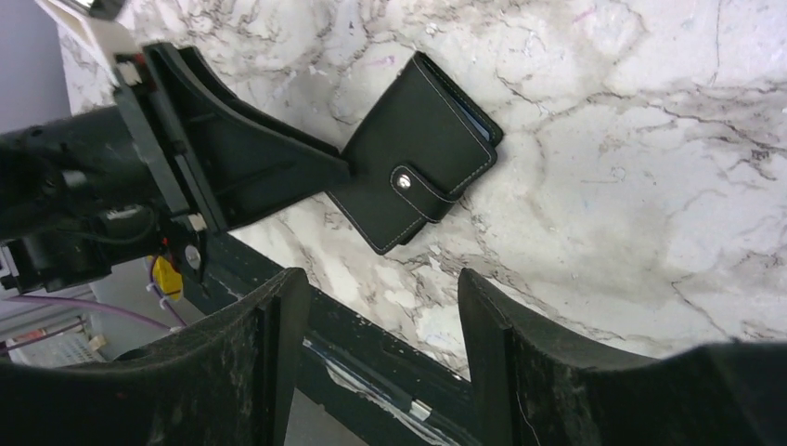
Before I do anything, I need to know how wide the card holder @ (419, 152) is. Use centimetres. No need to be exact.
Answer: Looks like 8 centimetres.
